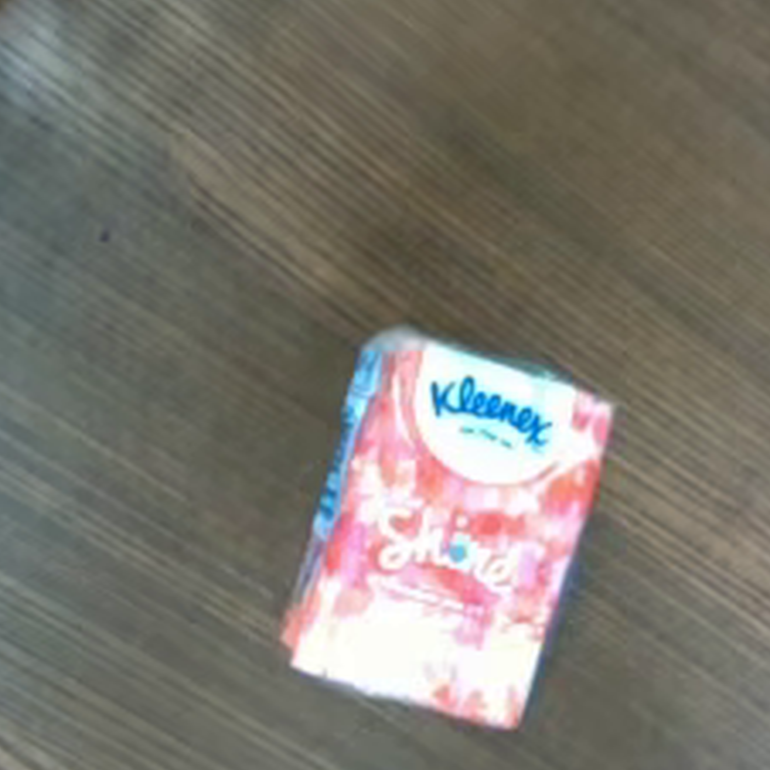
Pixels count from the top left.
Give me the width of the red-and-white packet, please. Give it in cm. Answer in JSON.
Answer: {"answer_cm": 5.5}
